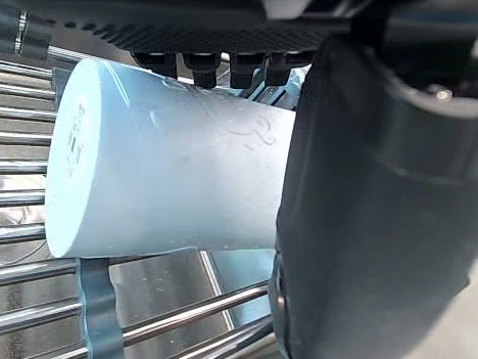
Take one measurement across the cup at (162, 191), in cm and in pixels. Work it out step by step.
Physical size ≈ 5.4 cm
Edge pixels: (152, 254), (180, 82)
Size in the image = sqrt((180 - 152)^2 + (254 - 82)^2) = 174 px
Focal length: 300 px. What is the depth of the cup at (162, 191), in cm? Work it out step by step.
Depth = focal length * physical size / size in the image = 300 * 5.4 / 174 = 9.3 cm
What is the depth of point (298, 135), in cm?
6.3
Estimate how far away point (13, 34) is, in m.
0.136
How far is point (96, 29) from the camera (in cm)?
6.4
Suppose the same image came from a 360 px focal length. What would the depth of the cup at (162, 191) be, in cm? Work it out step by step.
Depth = focal length * physical size / size in the image = 360 * 5.4 / 174 = 11.2 cm
